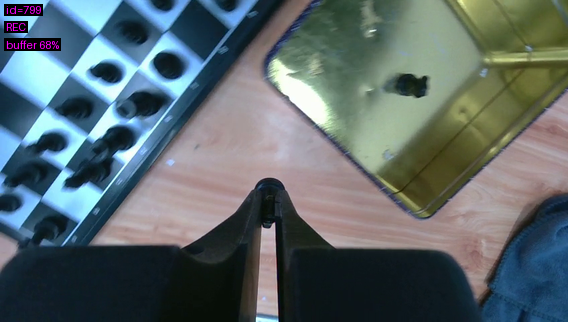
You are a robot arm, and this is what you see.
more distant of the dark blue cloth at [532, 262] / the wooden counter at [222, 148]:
dark blue cloth
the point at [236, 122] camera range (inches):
9.2
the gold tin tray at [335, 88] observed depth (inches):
9.2
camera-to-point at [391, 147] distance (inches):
10.0
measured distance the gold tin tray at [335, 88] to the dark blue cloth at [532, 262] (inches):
10.6
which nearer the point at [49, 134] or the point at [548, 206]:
point at [49, 134]
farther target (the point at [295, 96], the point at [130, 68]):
point at [295, 96]
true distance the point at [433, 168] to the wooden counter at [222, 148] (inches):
7.3
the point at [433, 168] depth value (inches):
9.9
